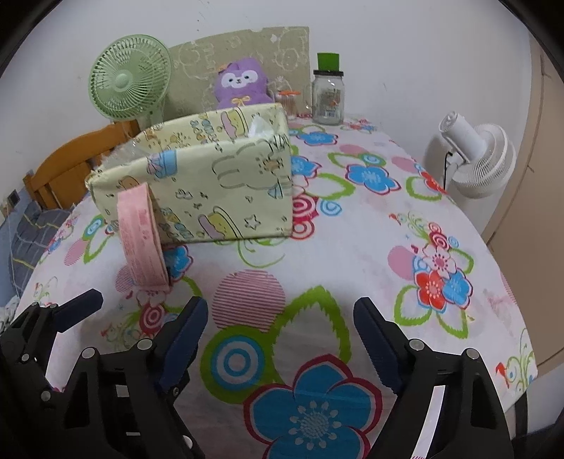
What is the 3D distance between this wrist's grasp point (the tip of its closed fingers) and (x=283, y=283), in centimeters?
4.1

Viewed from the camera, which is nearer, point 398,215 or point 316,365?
point 316,365

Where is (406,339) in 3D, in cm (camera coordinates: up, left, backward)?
(-4.0, -5.2, -7.2)

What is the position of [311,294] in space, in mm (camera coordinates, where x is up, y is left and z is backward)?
(-40, -24, -161)

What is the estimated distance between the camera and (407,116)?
0.532 meters

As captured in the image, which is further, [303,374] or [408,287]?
[408,287]

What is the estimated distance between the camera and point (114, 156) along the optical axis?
0.176 m

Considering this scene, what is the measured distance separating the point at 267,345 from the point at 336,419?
69 millimetres

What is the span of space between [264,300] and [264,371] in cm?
5.4

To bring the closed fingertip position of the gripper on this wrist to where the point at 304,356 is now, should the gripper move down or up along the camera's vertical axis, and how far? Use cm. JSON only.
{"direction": "down", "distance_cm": 3.9}

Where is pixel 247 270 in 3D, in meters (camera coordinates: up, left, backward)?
(-0.024, 0.027, -0.181)

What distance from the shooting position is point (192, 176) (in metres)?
0.148

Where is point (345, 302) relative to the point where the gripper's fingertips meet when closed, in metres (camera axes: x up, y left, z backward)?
(-0.009, -0.048, -0.025)

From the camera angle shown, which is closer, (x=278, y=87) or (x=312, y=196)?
(x=312, y=196)

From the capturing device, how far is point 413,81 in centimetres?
44.0

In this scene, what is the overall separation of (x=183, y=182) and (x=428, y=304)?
0.219 meters

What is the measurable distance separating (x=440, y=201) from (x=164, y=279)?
13.23 inches

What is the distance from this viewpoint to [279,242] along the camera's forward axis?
20.1 centimetres

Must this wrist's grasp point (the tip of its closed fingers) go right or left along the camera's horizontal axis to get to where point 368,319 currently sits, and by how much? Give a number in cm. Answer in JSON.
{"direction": "right", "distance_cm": 4.0}

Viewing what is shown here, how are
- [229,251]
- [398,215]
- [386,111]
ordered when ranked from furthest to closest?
[386,111], [398,215], [229,251]

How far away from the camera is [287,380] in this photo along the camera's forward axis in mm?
118

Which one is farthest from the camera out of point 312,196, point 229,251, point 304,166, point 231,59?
point 231,59

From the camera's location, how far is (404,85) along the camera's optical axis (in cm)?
45.7

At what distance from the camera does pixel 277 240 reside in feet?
0.665

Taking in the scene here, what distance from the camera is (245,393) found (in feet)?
0.367

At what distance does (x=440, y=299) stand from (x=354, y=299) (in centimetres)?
8.1

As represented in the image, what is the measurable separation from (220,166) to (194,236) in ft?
0.267
